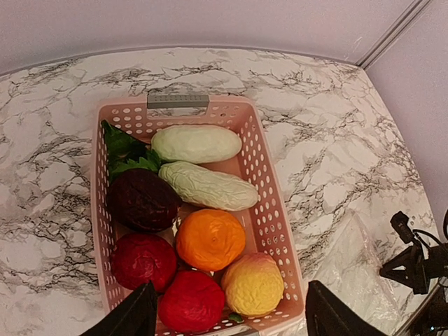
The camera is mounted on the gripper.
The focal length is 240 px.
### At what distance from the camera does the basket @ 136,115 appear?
The z-distance from the camera to the basket is 0.284 m.

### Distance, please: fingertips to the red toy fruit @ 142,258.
The straight-line distance between the gripper tips and the red toy fruit @ 142,258 is 0.151 m.

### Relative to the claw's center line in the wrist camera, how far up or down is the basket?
In the wrist camera image, the vertical offset of the basket from the gripper's pointing line is 0.036 m up.

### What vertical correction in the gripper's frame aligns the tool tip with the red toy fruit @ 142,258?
The up/down offset of the red toy fruit @ 142,258 from the tool axis, in the end effector's frame, is 0.079 m down.

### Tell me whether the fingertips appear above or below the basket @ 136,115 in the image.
In the image, the fingertips are below the basket @ 136,115.

